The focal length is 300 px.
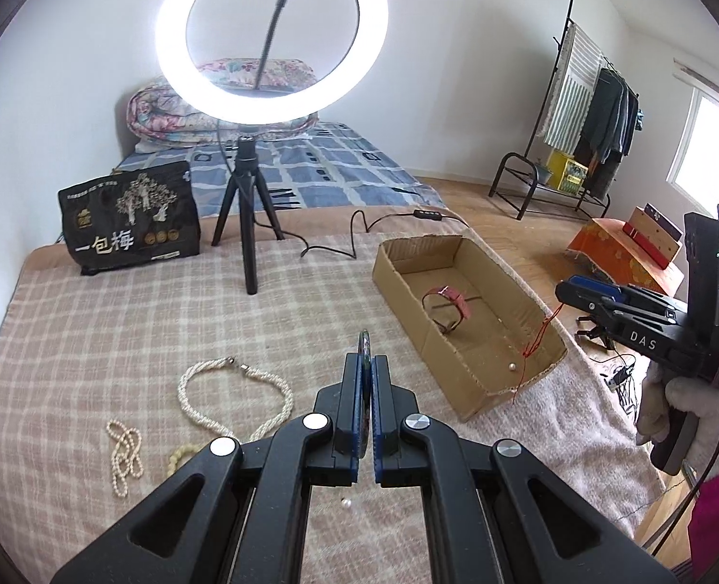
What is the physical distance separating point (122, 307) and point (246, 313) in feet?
0.613

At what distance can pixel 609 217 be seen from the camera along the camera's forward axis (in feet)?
6.901

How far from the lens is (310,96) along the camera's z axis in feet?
0.934

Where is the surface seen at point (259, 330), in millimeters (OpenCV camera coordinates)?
(-117, 45, 334)

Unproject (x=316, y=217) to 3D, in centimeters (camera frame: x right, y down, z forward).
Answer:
(-8.1, -14.1, 54.3)

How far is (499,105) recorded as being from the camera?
5.223 feet

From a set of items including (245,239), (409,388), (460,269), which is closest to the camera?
(409,388)

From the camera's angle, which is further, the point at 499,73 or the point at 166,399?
the point at 499,73

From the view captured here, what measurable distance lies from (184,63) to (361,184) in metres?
0.587

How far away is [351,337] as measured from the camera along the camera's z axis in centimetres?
35.0

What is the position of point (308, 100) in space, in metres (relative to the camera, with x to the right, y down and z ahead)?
(-0.060, -0.222, 0.288)

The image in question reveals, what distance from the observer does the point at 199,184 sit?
0.615 m

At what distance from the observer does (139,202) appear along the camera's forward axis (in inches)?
12.64

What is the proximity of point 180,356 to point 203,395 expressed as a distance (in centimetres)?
5.8

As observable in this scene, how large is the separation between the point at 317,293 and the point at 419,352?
154 millimetres

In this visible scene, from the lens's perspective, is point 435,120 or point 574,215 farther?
point 574,215

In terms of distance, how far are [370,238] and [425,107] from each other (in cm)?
147.0

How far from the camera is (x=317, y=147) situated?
0.966m

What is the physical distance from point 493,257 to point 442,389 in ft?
1.122

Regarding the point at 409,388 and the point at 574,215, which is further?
the point at 574,215

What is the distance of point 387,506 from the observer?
210 millimetres

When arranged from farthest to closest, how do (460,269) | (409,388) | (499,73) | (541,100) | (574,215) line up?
1. (574,215)
2. (541,100)
3. (499,73)
4. (460,269)
5. (409,388)

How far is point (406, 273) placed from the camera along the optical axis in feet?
1.501
